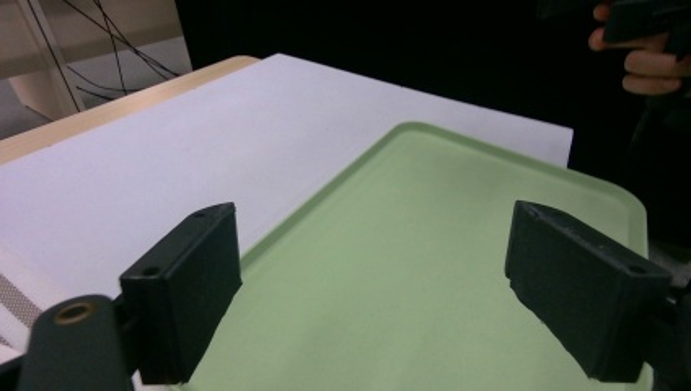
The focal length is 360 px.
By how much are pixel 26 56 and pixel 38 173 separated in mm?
852

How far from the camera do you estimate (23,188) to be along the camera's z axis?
1.111 ft

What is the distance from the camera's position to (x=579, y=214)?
0.351 m

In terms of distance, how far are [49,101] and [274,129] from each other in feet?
3.336

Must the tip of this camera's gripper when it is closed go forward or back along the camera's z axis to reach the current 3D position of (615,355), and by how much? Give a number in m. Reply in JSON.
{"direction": "back", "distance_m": 0.048}

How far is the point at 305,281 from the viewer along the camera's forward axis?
0.272m

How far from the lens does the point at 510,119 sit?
51.8cm

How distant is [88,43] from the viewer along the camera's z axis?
106.5cm

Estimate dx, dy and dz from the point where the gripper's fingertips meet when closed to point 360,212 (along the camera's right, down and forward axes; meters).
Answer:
(0.005, 0.008, 0.224)

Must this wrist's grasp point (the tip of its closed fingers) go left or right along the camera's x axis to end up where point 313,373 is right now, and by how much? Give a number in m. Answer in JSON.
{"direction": "left", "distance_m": 0.029}

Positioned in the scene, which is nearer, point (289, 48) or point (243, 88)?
point (243, 88)

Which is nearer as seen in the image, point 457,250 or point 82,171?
point 457,250

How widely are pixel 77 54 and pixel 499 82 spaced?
3.970 feet

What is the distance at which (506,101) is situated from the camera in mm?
915

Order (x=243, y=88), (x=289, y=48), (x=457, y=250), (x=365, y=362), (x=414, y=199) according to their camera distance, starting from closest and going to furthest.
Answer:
(x=365, y=362) → (x=457, y=250) → (x=414, y=199) → (x=243, y=88) → (x=289, y=48)

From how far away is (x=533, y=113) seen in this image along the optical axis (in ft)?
2.941

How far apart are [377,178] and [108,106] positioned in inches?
17.03

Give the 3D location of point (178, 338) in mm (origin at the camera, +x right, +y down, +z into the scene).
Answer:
(-30, 25, 62)

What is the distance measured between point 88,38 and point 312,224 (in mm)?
1166

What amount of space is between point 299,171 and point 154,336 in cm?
33.5

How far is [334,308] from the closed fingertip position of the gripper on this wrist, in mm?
160

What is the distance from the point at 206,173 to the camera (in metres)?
0.378

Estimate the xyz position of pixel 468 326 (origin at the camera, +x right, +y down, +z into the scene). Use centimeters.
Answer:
(8.7, 9.2, 24.9)

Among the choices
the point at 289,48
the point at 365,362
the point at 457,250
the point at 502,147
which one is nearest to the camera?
the point at 365,362

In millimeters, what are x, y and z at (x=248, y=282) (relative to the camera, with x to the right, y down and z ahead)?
(-73, 66, 267)

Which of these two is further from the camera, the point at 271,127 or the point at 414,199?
the point at 271,127

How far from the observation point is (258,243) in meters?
0.286
